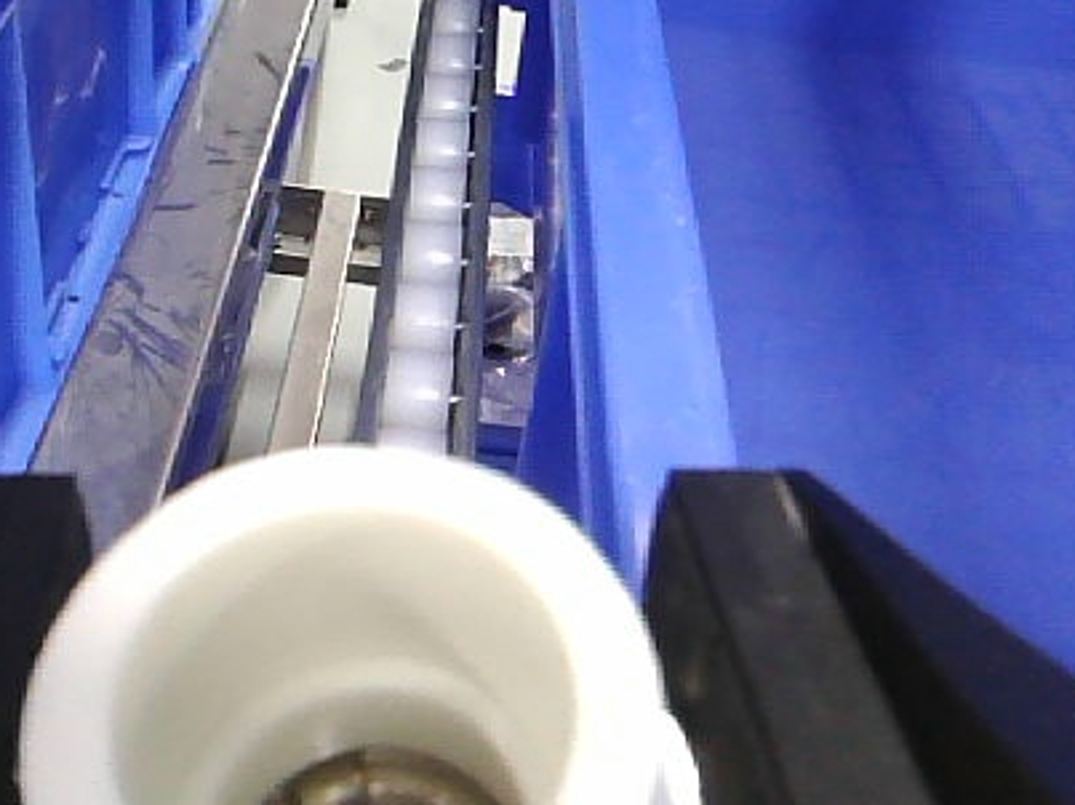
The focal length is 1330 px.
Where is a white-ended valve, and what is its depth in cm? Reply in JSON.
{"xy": [353, 670], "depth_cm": 10.4}
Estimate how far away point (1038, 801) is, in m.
0.068
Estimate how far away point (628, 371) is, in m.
0.197
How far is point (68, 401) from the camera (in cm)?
38.2
